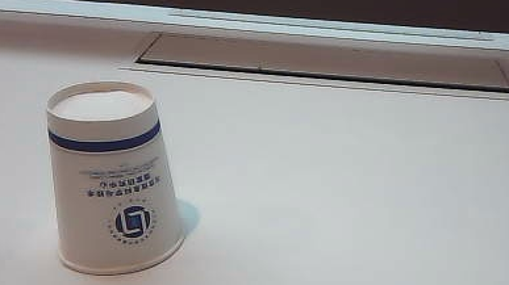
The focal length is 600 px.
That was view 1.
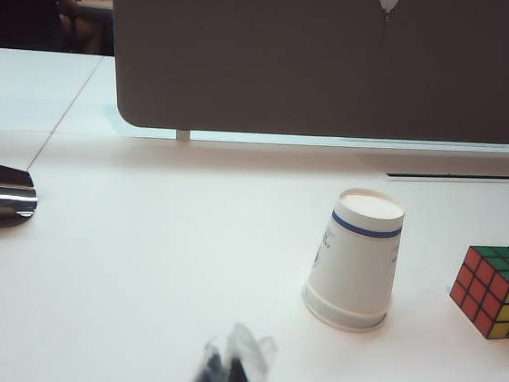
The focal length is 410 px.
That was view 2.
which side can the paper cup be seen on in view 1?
Left
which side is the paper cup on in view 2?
Right
